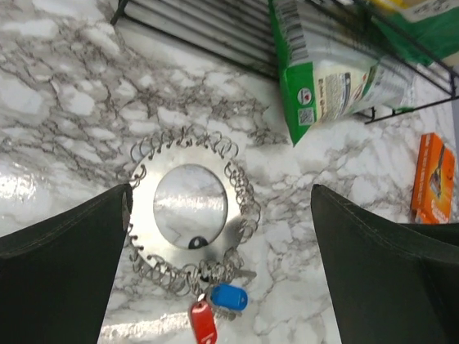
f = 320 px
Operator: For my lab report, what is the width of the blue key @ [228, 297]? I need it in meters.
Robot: 0.021 m
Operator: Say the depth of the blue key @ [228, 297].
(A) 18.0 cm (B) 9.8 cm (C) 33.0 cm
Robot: C
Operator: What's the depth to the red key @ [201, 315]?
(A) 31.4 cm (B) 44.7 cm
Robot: A
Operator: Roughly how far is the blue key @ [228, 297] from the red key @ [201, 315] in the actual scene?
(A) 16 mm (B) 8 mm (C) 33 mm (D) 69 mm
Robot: C
